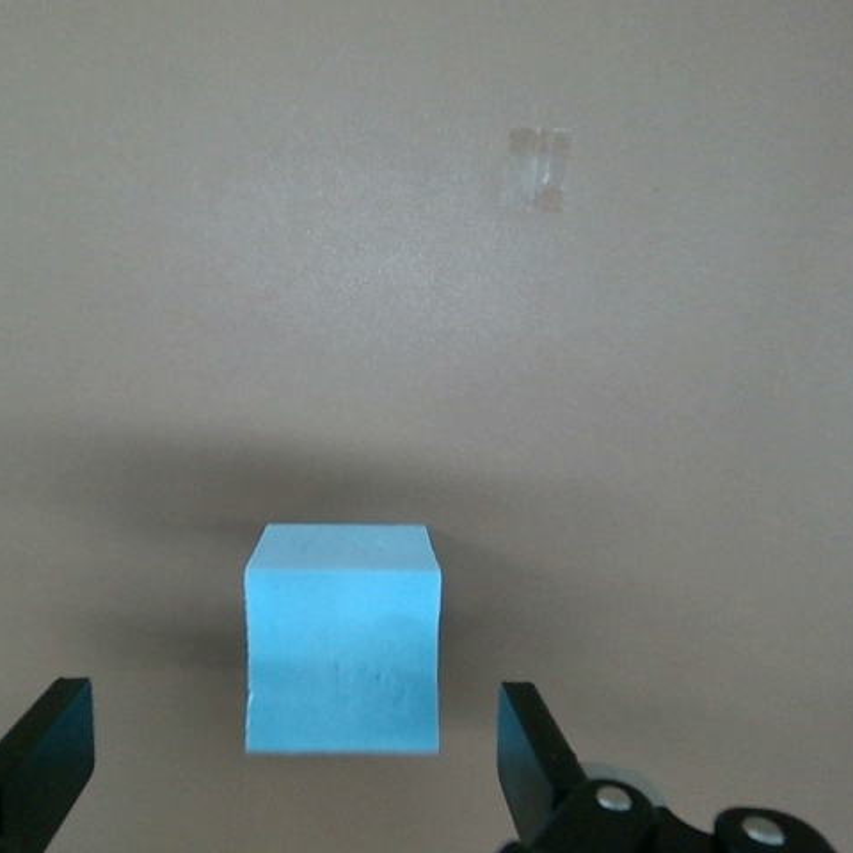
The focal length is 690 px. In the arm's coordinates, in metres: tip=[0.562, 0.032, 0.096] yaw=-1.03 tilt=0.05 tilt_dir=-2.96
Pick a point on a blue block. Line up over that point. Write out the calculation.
Blue block: at (347, 640)
Going straight down, the gripper lands at: (310, 618)
Offset right in the image ≈ 0.011 m
Offset up in the image ≈ -0.007 m
Image right, in the arm's axes = (cos(yaw), sin(yaw)) = (cos(-1.03), sin(-1.03)) = (0.515, -0.857)
Image up, in the arm's axes = (-sin(yaw), cos(yaw)) = (0.857, 0.515)
Move = offset right × image right + offset up × image up = 0.011 × (0.515, -0.857) + (-0.007) × (0.857, 0.515) = (0.000, -0.013) m
Target = tip + move = (0.562, 0.032) + (0.000, -0.013) = (0.562, 0.019) m
Distance to move = √(0.000² + (-0.013)²) = 0.013 m
Lined up before moving (within 0.02 m)? 0.013 < 0.02, so yes
